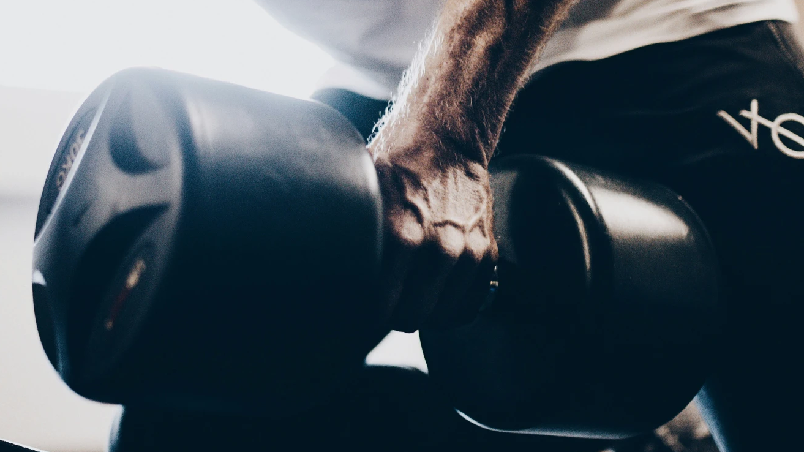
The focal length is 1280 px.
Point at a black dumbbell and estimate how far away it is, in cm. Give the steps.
Location: (299, 248)
Edge pixels: (40, 219), (714, 329)
Size in the image = √((714 − 40)² + (329 − 219)²) = 683 px
True size ≈ 35.0 cm
Distance from the camera = focal length × true size / size in the image = 1280 × 35.0 / 683 = 65.6 cm
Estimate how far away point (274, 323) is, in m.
0.631
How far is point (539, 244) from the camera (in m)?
0.777
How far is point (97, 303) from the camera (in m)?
0.649
